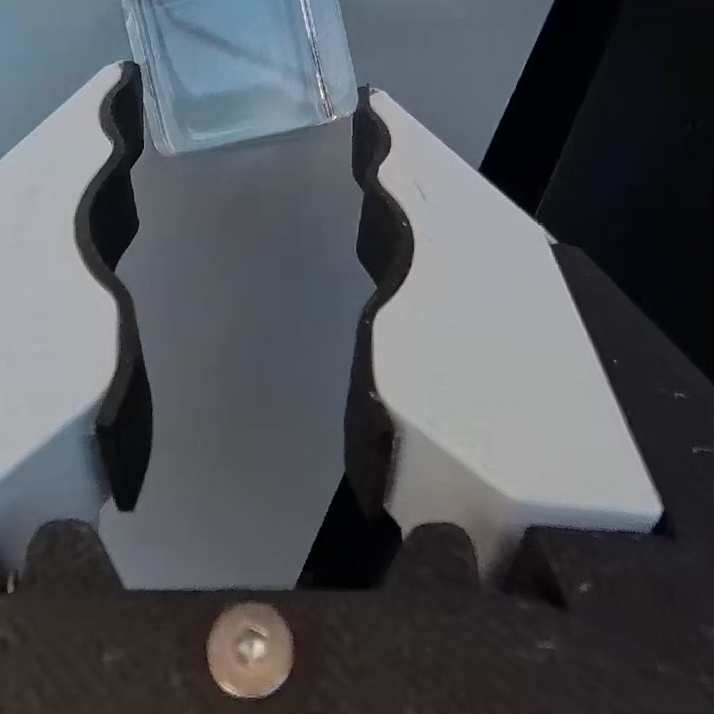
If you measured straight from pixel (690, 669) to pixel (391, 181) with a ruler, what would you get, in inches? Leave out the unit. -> 2.5
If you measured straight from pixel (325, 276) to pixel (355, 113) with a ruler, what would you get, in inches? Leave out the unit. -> 2.0
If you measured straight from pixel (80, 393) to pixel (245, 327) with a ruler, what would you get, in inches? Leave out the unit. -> 3.9
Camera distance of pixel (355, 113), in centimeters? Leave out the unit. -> 13.1
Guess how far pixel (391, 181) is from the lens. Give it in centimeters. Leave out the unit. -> 10.3
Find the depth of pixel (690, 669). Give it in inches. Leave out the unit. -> 2.6
